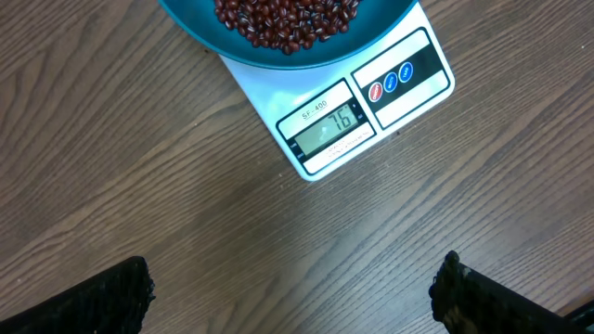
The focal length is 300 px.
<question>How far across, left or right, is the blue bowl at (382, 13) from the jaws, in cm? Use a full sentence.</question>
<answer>With respect to the gripper tips, the lateral displacement of the blue bowl at (382, 13) is 5 cm to the right.</answer>
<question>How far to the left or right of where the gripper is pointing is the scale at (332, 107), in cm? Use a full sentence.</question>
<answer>The left/right gap between the gripper fingers and the scale at (332, 107) measures 3 cm to the right.</answer>
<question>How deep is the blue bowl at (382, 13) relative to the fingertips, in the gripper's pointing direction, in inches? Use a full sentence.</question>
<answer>The blue bowl at (382, 13) lies ahead of the gripper tips, along the gripper axis, by 6 in.</answer>
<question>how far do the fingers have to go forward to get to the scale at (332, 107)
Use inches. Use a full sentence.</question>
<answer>Along where the gripper points, the separation between its tips and the scale at (332, 107) is 7 in.</answer>
